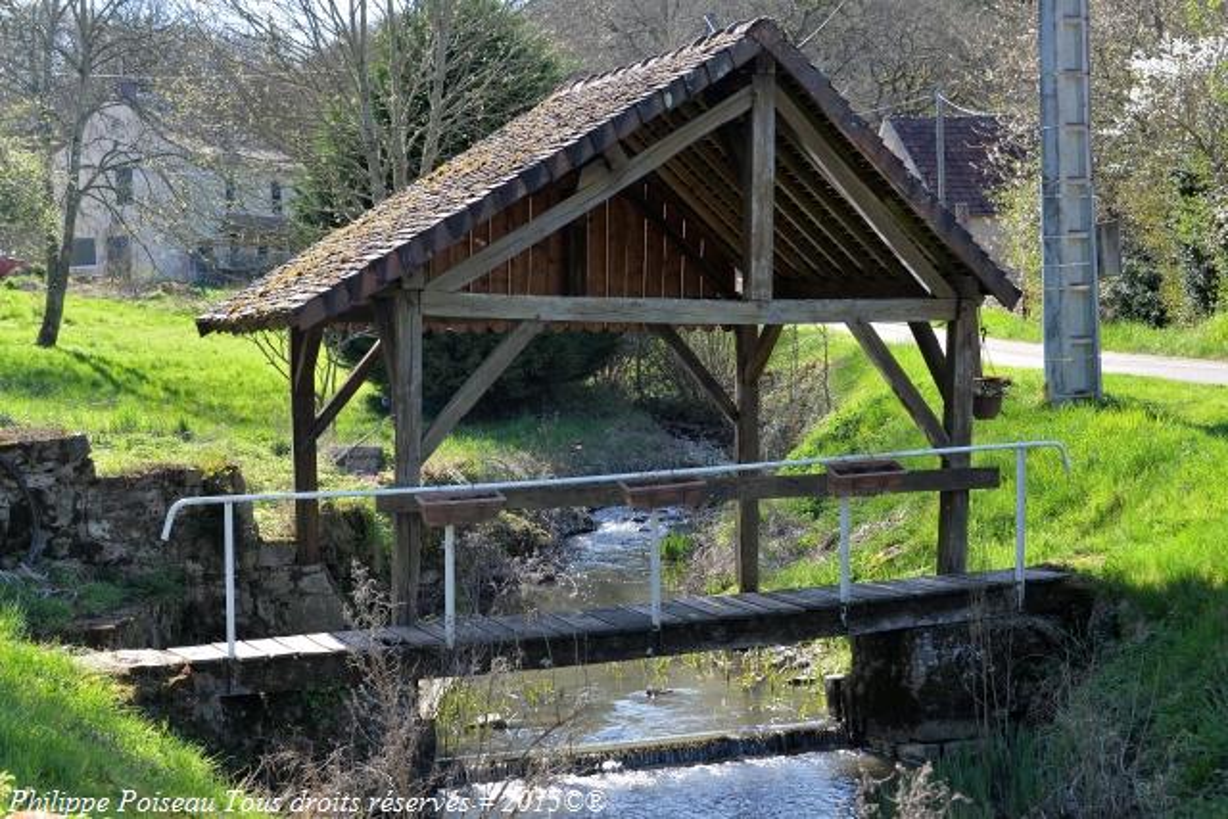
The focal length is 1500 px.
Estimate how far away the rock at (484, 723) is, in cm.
1034.4
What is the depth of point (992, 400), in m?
11.16
